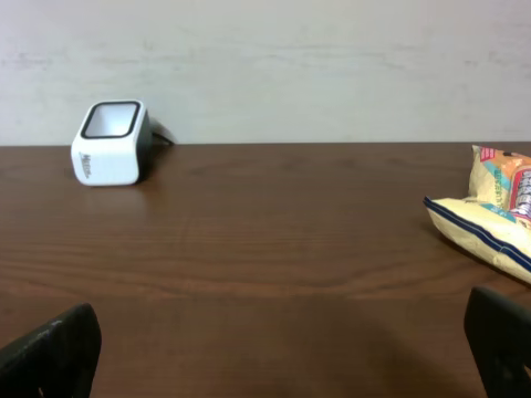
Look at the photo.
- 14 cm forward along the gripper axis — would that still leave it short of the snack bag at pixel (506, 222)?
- yes
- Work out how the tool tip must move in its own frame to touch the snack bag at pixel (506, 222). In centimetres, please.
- You'd move 21 cm to the right, 8 cm down and 22 cm forward.
